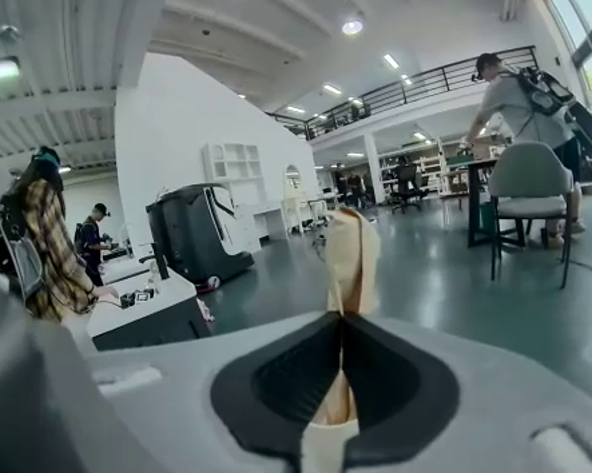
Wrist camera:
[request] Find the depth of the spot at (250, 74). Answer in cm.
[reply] approx. 639.0cm
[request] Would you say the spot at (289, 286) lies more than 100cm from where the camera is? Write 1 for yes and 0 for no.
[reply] 1
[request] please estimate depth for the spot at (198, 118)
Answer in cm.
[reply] approx. 302.2cm
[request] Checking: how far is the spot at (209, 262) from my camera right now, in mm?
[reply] approx. 2077mm
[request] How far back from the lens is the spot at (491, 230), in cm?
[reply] approx. 143.7cm
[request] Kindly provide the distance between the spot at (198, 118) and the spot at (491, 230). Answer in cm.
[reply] approx. 442.7cm
